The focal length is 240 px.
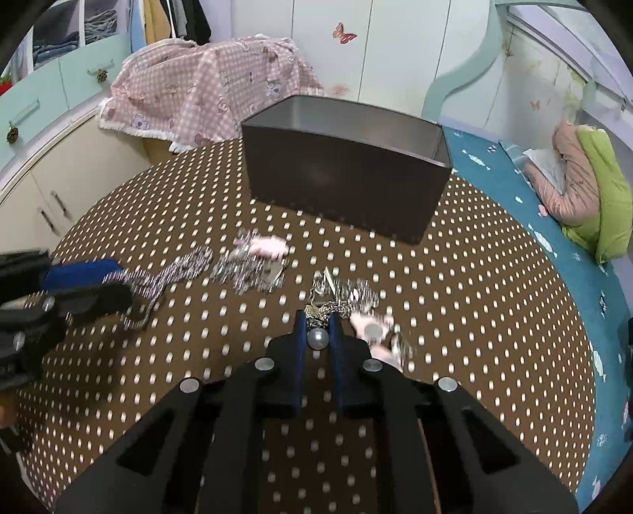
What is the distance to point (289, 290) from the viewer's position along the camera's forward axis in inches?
5.70

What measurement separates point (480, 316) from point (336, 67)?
1389 millimetres

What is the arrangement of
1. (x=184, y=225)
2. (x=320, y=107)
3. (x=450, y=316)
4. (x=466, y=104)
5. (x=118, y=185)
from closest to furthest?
(x=450, y=316) → (x=184, y=225) → (x=320, y=107) → (x=118, y=185) → (x=466, y=104)

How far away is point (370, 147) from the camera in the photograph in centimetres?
12.8

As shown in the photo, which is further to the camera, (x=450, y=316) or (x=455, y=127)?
(x=455, y=127)

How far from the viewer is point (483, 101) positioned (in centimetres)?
93.7

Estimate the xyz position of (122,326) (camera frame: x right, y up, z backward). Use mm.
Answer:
(-127, -45, -118)

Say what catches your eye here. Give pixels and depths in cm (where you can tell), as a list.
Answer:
- round silver bead [319, 339]: 11.3 cm
- open dark metal rectangular box [344, 173]: 14.9 cm
- tangled silver-and-pink charm bracelet [352, 304]

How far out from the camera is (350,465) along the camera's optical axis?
0.083m

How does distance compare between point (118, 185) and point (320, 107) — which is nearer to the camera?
point (320, 107)

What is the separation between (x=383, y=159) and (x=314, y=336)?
105 millimetres

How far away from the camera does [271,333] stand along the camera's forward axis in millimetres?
127

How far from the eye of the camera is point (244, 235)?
0.524ft

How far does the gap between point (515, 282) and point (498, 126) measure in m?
1.531

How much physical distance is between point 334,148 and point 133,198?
0.216 meters

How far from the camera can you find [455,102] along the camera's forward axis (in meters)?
1.005

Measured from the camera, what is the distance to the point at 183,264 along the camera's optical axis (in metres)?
0.152

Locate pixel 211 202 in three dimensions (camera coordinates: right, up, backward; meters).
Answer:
(-0.092, 0.048, -0.196)
